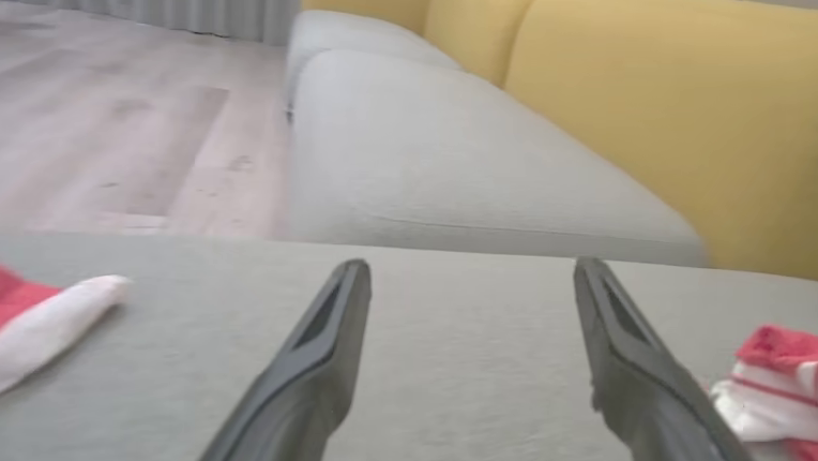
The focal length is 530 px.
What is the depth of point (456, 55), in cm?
205.4
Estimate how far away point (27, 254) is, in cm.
31.0
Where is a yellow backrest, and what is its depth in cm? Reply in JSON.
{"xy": [781, 112], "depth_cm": 72.4}
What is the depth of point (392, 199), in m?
0.622
